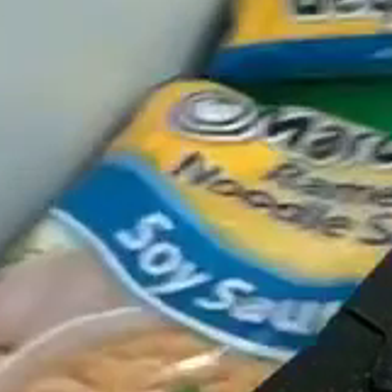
Query: What is the distance between the camera and the spot at pixel x=98, y=88?
A. 5.0 inches
B. 7.6 inches
Result: B. 7.6 inches
Query: What is the distance between the camera and the white tray walls @ x=3, y=71?
A. 2.1 inches
B. 1.1 inches
C. 6.6 inches
D. 3.7 inches
Result: C. 6.6 inches
Query: What is the distance between the camera and the spot at pixel x=159, y=159?
A. 11.7 inches
B. 7.3 inches
C. 4.6 inches
D. 18.7 inches
Result: B. 7.3 inches
Query: What is the distance between the camera and the spot at pixel x=354, y=303?
A. 4.7 inches
B. 3.1 inches
Result: B. 3.1 inches
Query: What is the distance between the camera and the spot at pixel x=266, y=20?
A. 16.5 inches
B. 8.5 inches
Result: B. 8.5 inches
Query: What is the distance between the camera and the spot at pixel x=235, y=13?
A. 2.0 inches
B. 4.3 inches
C. 9.0 inches
D. 18.8 inches
Result: C. 9.0 inches
Query: Please tell me the depth of the spot at pixel x=66, y=239 as seen from the camera.
A. 6.9 inches
B. 27.4 inches
C. 54.7 inches
D. 13.7 inches
Result: A. 6.9 inches
